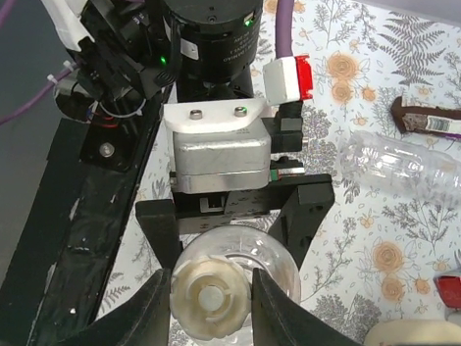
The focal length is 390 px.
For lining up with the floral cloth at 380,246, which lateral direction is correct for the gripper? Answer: right
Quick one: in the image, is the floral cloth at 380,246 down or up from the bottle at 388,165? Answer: down
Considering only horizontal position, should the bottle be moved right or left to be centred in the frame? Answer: left
